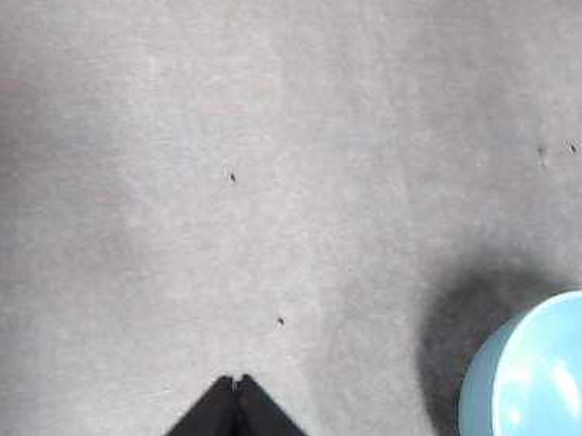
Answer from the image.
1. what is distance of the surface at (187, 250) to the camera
The camera is 32.4 cm from the surface at (187, 250).
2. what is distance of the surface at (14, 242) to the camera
The camera is 29.3 cm from the surface at (14, 242).
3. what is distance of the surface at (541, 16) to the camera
The camera is 45.6 cm from the surface at (541, 16).
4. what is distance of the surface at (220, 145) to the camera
The camera is 34.6 cm from the surface at (220, 145).
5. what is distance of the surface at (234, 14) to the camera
The camera is 36.9 cm from the surface at (234, 14).
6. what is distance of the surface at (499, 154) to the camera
The camera is 41.3 cm from the surface at (499, 154).
